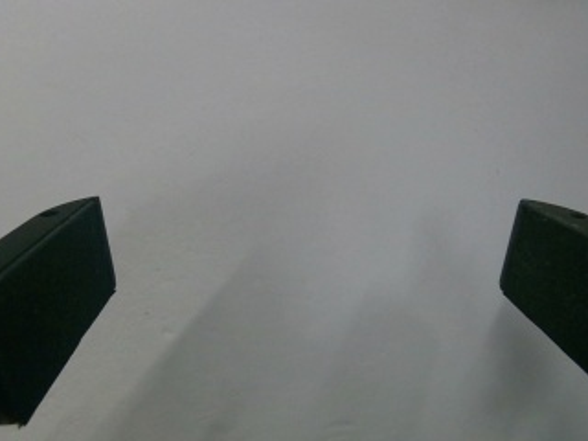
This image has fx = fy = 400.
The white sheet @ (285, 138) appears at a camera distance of 160 mm.
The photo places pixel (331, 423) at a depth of 107 mm.
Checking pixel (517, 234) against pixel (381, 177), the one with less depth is pixel (517, 234).
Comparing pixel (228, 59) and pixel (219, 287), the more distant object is pixel (228, 59).
